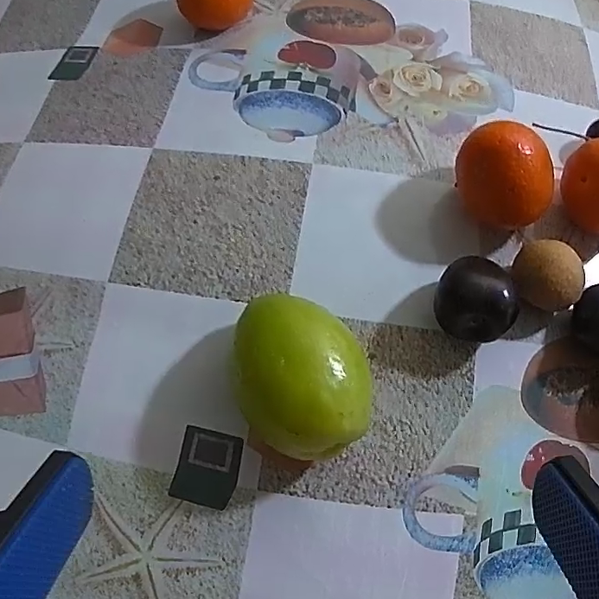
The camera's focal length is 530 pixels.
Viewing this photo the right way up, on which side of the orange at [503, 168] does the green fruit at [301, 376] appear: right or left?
left
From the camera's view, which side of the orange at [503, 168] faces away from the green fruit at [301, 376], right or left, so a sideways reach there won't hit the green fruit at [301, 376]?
right
